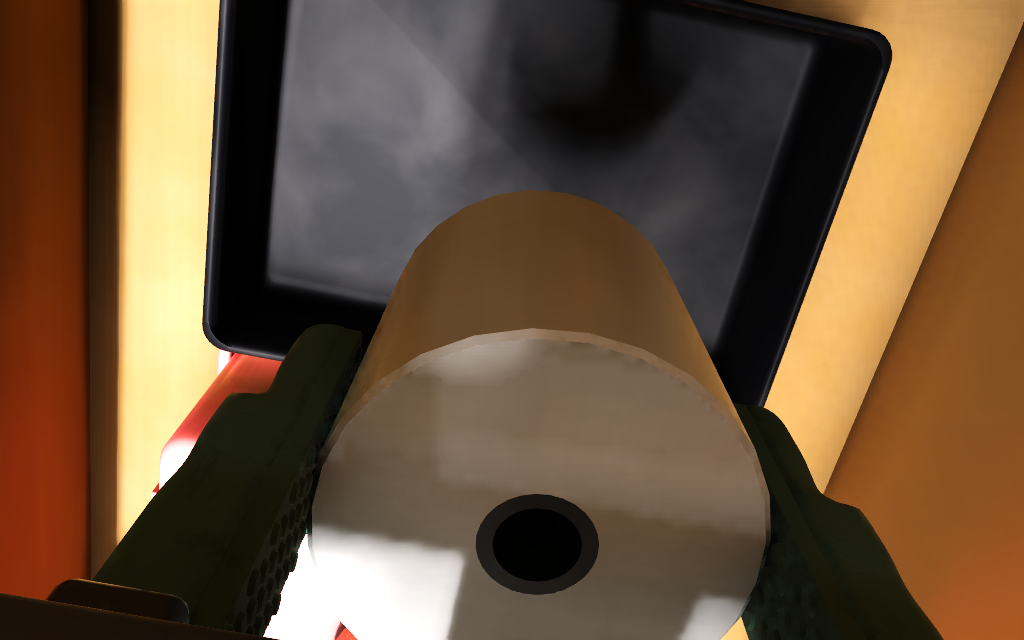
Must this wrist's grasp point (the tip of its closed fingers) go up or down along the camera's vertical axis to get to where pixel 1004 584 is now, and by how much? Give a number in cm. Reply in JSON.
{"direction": "down", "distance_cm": 7.1}

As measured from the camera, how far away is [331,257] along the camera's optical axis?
0.353 m

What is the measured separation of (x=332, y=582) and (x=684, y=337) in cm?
6.5

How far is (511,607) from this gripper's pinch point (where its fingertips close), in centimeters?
4.0

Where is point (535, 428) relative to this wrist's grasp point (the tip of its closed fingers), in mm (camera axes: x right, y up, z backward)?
(-1, 3, 42)

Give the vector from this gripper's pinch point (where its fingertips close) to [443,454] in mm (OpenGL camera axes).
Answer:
(-14, -1, 40)

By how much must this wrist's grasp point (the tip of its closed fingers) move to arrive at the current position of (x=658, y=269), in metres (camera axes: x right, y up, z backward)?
(0.024, 0.027, -0.007)

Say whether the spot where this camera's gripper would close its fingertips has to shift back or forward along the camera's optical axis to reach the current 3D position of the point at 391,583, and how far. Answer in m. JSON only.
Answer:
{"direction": "back", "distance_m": 0.031}

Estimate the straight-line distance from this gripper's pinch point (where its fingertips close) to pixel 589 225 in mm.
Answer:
38

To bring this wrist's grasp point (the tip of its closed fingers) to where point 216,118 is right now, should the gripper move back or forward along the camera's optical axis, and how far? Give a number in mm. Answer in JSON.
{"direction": "forward", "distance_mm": 123}

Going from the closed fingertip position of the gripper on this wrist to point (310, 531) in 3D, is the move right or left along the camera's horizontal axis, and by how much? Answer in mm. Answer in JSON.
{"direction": "left", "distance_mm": 34}

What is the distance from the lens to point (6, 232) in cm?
29.1

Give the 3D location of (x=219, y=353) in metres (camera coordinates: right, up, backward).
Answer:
(-0.134, -0.015, -0.368)

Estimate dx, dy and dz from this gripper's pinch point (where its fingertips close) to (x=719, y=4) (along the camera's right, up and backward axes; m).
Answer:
(0.062, 0.119, -0.107)

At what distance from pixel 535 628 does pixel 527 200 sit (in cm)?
8.6

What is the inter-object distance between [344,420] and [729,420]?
52 millimetres

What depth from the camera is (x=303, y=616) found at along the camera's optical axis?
324mm

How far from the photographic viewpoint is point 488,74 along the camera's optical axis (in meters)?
0.322

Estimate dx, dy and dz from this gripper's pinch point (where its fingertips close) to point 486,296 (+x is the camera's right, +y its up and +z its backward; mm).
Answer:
(-8, 21, 33)

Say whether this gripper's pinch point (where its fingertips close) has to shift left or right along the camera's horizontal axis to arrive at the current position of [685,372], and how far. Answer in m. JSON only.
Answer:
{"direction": "right", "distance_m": 0.018}
